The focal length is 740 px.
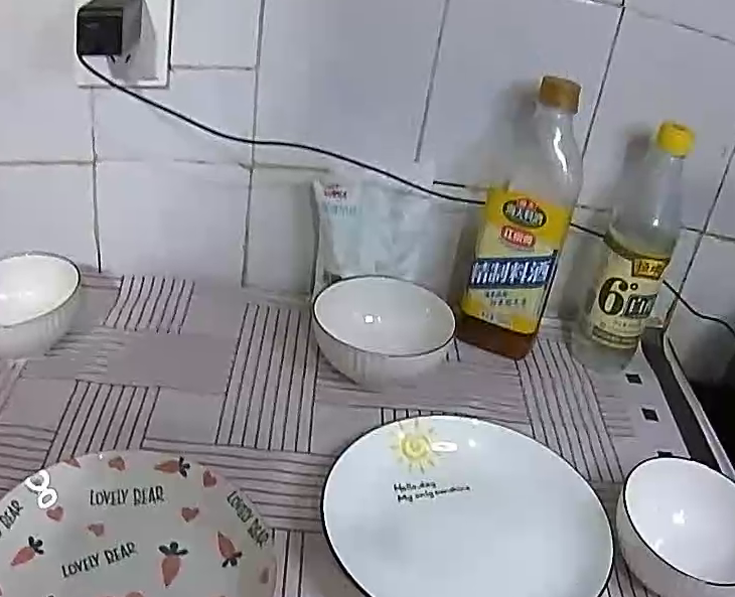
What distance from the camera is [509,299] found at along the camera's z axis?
26.30 inches

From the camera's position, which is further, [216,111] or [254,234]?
[254,234]

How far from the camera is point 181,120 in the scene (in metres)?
0.656

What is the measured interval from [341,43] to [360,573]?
0.431 meters

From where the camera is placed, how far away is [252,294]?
2.399 feet

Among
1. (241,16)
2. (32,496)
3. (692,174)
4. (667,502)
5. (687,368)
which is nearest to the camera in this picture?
(32,496)

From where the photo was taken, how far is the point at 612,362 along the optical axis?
2.287 ft

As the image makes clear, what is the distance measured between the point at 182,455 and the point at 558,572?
0.923 feet

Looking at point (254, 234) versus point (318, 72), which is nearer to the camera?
point (318, 72)

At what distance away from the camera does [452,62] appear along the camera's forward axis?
2.080 ft

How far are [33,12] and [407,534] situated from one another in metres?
0.541

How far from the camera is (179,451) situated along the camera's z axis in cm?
53.7

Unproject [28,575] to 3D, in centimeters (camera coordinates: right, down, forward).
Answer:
(-21.6, 16.5, 41.5)

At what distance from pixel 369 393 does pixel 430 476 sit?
111 mm

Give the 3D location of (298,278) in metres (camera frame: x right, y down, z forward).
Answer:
(-0.068, -0.021, 0.749)

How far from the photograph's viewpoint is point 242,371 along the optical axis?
62.7 cm

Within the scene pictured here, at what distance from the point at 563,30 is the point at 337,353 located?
34.3cm

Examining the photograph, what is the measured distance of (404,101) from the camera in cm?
65.3

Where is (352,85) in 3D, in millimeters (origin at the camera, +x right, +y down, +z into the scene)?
(-13, -190, 645)

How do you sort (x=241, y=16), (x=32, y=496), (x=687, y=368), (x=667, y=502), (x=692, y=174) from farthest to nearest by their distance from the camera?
(x=687, y=368), (x=692, y=174), (x=241, y=16), (x=667, y=502), (x=32, y=496)

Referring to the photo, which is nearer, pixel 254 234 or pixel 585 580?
pixel 585 580

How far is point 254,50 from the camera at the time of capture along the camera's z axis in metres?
0.624

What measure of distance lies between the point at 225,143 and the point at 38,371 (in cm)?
26.0
